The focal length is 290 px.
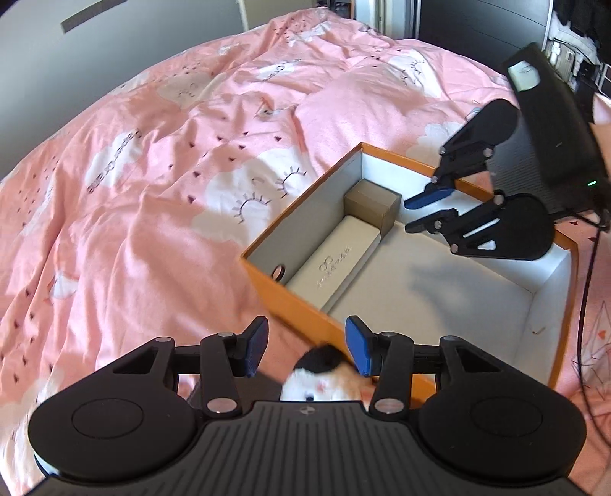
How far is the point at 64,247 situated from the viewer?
1.242 ft

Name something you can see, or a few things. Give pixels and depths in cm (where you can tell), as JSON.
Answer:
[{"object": "small brown carton", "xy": [372, 204], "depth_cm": 34.6}, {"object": "white glasses case", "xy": [336, 263]}, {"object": "black cable", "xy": [583, 305]}, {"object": "pink duvet", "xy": [160, 198], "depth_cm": 38.2}, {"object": "orange box", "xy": [290, 305], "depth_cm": 24.4}]

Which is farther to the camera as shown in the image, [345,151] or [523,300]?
[345,151]

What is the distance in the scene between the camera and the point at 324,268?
336 mm

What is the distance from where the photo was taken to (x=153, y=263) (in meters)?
0.314

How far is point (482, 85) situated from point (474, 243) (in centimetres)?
59.9

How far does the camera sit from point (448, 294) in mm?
324

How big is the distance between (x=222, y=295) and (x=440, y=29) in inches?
84.26

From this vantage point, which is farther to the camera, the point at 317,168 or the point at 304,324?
the point at 317,168

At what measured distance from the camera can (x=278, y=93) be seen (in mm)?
599

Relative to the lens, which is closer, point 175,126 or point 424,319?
point 424,319

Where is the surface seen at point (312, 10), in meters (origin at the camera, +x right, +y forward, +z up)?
(0.034, 1.004, 1.183)

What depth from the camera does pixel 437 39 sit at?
1.409 metres

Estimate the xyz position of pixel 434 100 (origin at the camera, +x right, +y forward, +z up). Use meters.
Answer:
(0.305, 0.556, 0.363)

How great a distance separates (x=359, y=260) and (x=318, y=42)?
2.824 feet

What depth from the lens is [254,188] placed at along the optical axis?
16.45 inches

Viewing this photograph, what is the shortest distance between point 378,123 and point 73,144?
67.1cm

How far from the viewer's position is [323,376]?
0.235m
